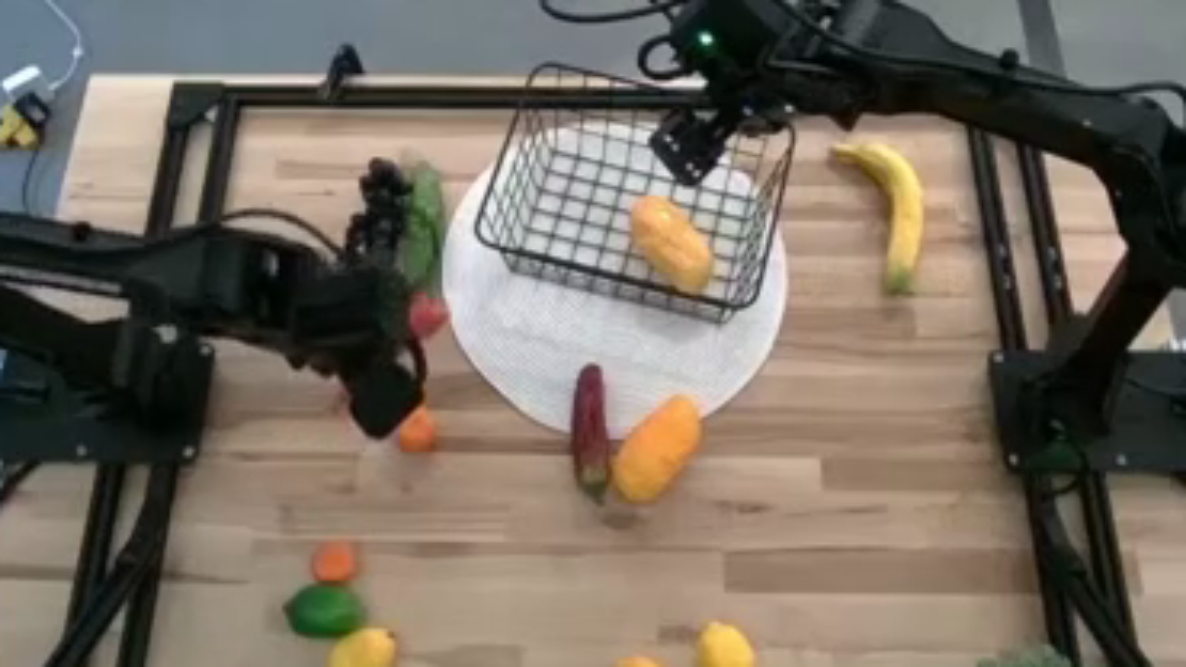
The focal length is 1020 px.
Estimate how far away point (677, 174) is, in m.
0.854
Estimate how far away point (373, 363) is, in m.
0.887
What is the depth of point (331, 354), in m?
0.853
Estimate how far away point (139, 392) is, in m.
0.904
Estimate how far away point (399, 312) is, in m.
0.795
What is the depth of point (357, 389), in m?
0.864
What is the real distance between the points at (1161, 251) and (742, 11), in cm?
32.9
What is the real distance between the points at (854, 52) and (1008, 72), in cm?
10.3
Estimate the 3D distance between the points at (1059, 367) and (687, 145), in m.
0.387
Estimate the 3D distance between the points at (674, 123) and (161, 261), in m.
0.410
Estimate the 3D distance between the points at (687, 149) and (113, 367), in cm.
52.6
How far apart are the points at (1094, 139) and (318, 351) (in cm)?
59.5
